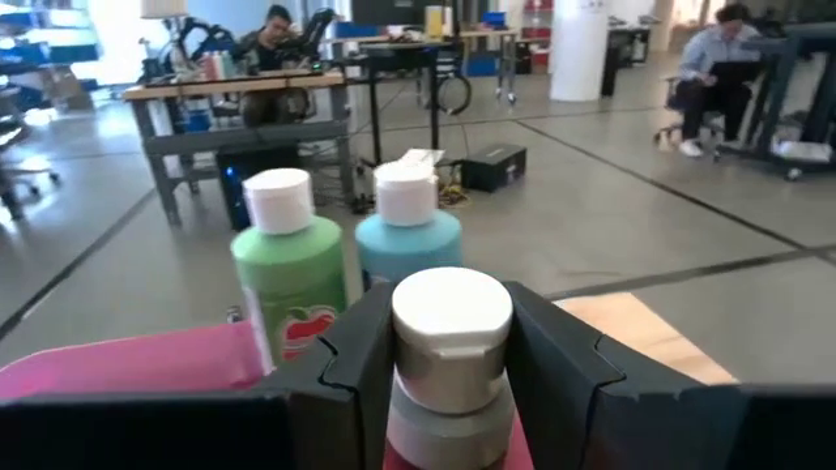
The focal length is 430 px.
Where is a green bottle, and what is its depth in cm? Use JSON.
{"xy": [285, 250], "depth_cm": 18.2}
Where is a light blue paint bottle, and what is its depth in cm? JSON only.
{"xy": [408, 235], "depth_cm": 18.6}
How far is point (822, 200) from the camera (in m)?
2.511
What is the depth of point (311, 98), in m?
2.957
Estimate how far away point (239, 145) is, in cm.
238.8
